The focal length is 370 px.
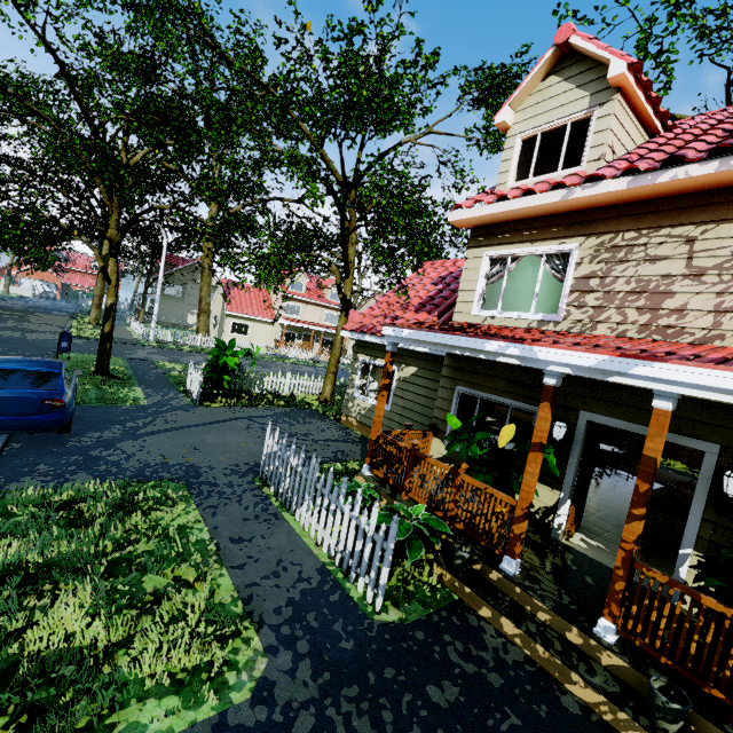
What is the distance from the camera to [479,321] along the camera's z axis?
7965 millimetres

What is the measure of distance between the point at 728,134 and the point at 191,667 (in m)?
9.21

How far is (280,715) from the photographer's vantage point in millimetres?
3074

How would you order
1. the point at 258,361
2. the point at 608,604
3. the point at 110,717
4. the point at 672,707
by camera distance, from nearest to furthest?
the point at 110,717
the point at 672,707
the point at 608,604
the point at 258,361

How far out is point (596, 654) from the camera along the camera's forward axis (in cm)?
397

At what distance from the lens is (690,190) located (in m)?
5.29

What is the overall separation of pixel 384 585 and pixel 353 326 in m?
9.00

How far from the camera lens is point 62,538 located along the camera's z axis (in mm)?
4691

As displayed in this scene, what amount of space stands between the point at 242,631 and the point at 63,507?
3.68 meters

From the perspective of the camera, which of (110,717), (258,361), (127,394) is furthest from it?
(258,361)

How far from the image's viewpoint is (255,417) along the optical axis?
11859mm

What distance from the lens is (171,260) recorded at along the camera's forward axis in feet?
160

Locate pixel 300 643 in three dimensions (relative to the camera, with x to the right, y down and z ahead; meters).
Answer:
(-0.68, 2.88, 3.81)

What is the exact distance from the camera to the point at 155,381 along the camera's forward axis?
1473cm

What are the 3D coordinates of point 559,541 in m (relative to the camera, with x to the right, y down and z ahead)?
(3.26, 2.95, 6.20)

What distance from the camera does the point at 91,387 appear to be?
12.1m

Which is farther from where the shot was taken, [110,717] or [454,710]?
[454,710]

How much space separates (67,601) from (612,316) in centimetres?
810

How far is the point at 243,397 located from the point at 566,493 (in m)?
11.4

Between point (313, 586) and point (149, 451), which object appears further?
point (149, 451)

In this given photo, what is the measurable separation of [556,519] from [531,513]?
44 cm

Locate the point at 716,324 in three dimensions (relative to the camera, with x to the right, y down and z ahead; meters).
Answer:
(4.73, -0.56, 4.95)

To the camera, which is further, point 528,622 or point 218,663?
point 528,622
